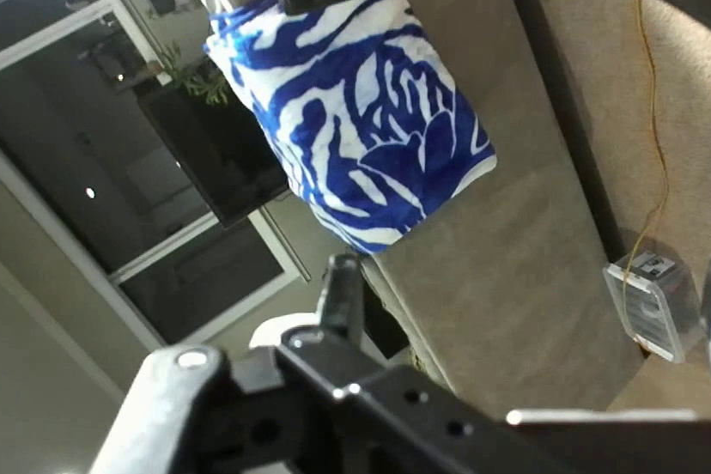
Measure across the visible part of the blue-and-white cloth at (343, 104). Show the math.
Physical size ~ 42.2 cm
Opposite edges: (272, 148), (434, 49)
Size in the image = sqrt((434 - 272)**2 + (148 - 49)**2) = 190 px
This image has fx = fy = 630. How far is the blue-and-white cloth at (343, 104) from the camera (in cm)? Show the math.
Distance from the camera = focal length * physical size / size in the image = 630 * 42.2 / 190 = 139.9 cm
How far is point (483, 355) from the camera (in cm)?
177.1
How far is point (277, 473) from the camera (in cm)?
405.2
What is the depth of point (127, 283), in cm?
431.1
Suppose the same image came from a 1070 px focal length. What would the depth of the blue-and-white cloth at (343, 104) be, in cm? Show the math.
Distance from the camera = focal length * physical size / size in the image = 1070 * 42.2 / 190 = 237.7 cm
